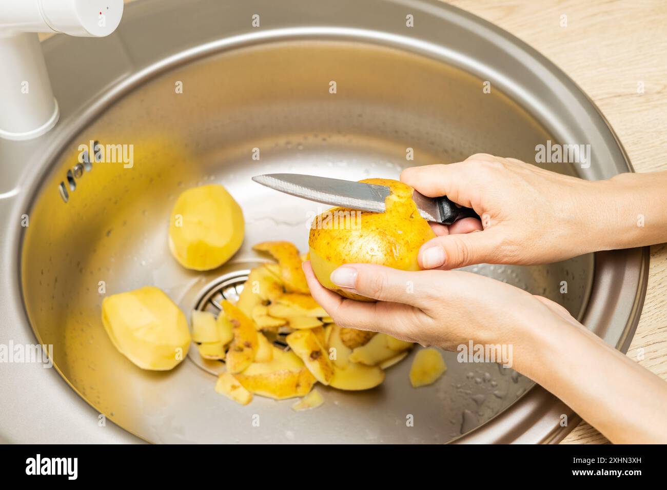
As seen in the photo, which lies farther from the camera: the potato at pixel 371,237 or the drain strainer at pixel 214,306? drain strainer
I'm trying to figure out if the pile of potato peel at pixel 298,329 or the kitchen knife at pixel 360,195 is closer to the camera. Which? kitchen knife
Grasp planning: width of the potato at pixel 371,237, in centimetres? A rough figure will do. 8
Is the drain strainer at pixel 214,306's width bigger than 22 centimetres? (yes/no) No.
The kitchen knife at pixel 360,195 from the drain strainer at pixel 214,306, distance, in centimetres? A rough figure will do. 22
